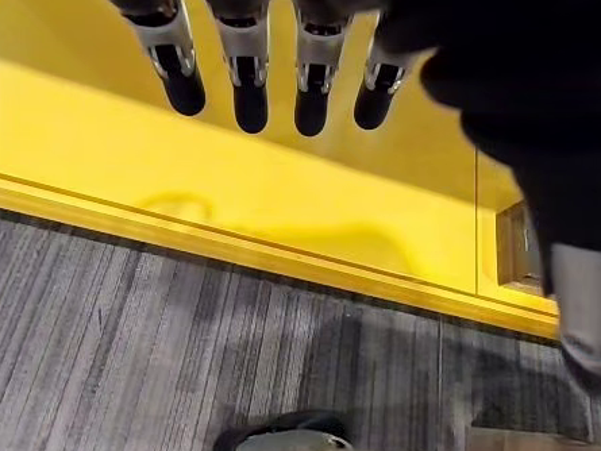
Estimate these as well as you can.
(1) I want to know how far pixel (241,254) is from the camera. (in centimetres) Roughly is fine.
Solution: That's 45 cm.
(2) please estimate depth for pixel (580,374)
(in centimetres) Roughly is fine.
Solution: It's about 9 cm away.
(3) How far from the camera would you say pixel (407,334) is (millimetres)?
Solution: 651 mm, roughly.
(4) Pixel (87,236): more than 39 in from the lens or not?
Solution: no
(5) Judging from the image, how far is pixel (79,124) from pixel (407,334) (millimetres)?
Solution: Looks like 528 mm.
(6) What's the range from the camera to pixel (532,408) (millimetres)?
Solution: 655 mm, roughly.
